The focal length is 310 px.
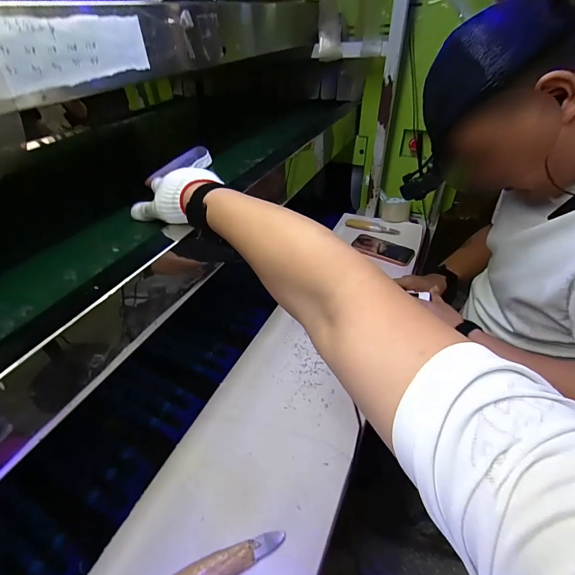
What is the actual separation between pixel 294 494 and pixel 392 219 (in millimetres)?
839

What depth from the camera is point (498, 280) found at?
557mm

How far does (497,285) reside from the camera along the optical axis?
56.7 cm

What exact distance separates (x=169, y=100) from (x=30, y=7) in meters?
1.038

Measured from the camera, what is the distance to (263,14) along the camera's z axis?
0.815 meters

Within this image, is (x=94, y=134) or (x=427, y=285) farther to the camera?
(x=94, y=134)

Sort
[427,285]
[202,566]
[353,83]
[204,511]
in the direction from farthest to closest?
1. [353,83]
2. [427,285]
3. [204,511]
4. [202,566]

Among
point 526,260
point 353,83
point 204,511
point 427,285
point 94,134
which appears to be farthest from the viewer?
point 94,134

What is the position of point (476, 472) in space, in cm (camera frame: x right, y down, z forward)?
(9.4, 9.3, 15.5)

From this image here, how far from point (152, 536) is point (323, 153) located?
99.5 centimetres

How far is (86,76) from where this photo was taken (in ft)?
1.154

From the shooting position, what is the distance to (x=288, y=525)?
1.372 feet

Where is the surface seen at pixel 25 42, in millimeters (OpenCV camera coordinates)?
(-249, -232, 297)

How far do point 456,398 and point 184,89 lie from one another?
4.383 feet

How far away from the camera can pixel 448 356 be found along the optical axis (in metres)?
0.196

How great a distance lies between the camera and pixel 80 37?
13.23 inches

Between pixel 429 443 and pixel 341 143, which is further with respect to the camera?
pixel 341 143

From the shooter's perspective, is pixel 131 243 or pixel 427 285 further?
pixel 427 285

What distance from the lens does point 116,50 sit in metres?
0.374

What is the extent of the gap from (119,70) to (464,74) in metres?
0.438

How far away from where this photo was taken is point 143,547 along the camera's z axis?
0.395 metres

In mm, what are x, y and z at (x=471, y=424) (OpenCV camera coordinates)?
(98, 74, 167)

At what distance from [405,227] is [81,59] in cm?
85.1
